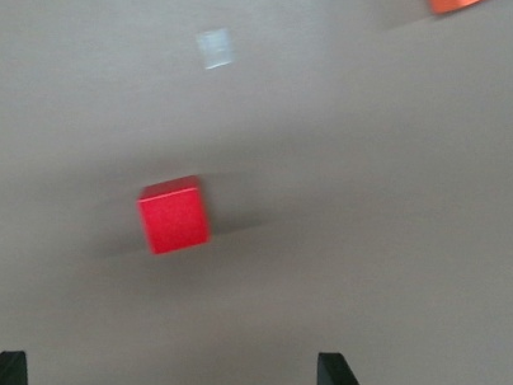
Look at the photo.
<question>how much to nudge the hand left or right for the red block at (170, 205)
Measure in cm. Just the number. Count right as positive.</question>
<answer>-1.8</answer>
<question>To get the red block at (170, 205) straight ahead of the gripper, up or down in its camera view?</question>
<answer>up</answer>
